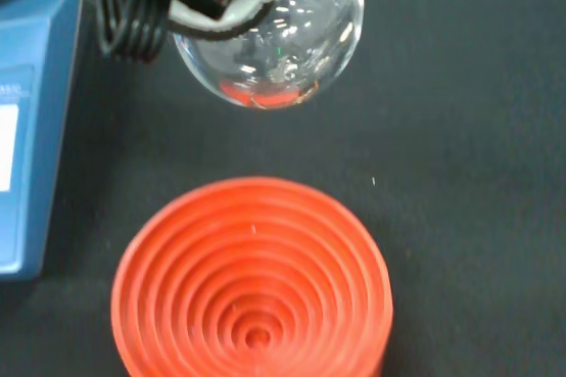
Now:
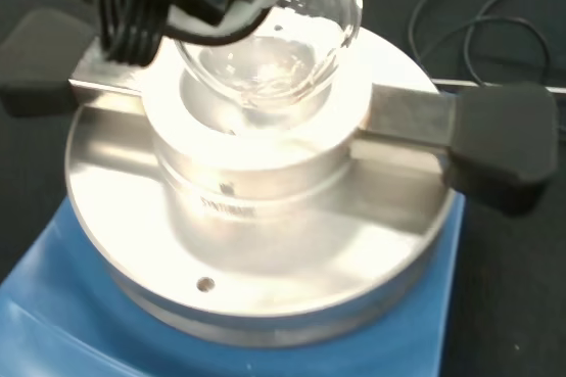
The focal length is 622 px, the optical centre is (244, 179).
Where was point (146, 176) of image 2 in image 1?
out of view
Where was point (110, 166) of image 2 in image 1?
out of view
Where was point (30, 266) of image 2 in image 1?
out of view
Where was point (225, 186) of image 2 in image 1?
out of view
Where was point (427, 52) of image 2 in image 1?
out of view
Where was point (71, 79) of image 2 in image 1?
out of view
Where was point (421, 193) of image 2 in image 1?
out of view
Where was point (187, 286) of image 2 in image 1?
out of view
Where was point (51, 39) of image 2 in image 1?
out of view
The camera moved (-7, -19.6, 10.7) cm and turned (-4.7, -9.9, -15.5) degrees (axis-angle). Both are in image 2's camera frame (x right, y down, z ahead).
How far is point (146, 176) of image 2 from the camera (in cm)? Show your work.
Same point in image 1: out of view, so can't triangulate
Depth ~ 22.7 cm
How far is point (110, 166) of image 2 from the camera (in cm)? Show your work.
Same point in image 1: out of view, so can't triangulate
Depth ~ 23.0 cm
